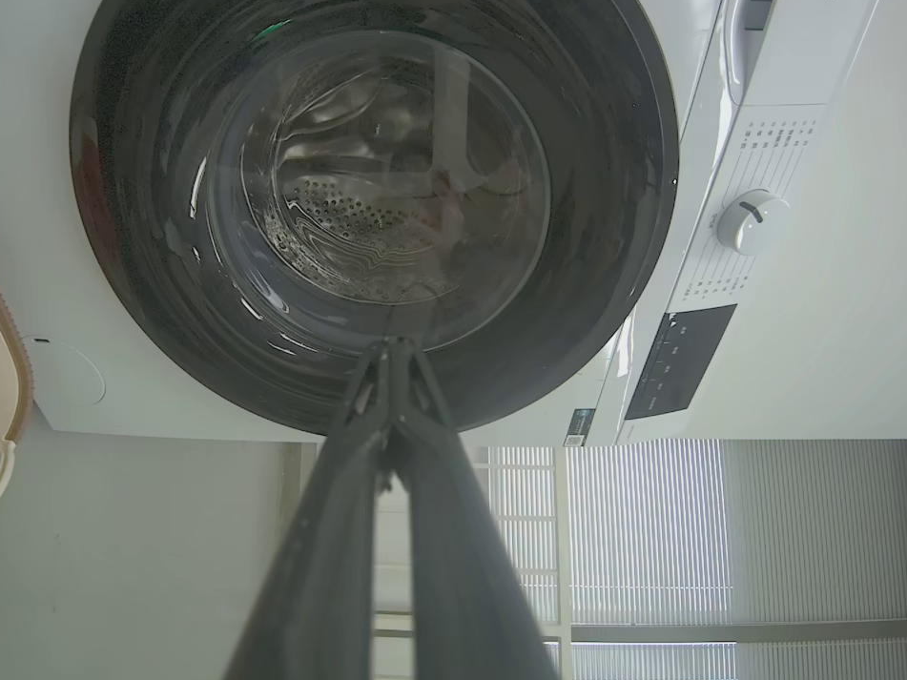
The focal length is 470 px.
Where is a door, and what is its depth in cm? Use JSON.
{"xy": [147, 300], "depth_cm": 44.0}
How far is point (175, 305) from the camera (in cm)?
44.5
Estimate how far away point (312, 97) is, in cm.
41.1
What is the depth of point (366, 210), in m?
0.474
